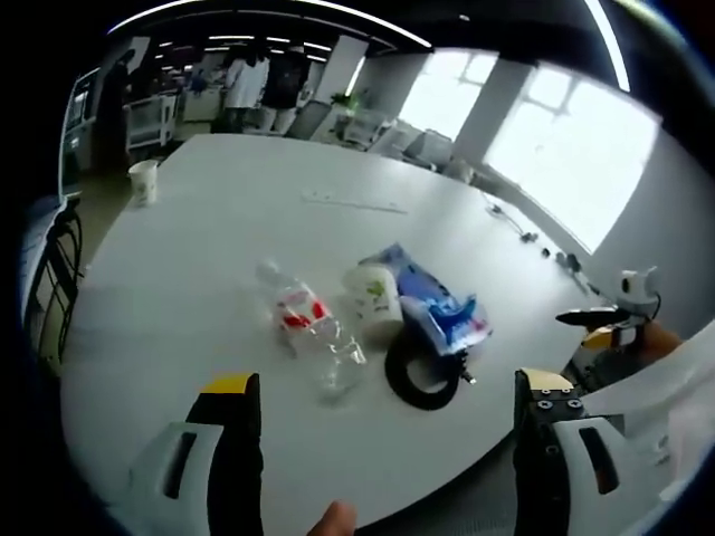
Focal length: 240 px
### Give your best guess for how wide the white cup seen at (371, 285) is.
58 mm

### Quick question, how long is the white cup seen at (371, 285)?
104 mm

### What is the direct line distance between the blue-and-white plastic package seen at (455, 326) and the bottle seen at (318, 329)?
186 mm

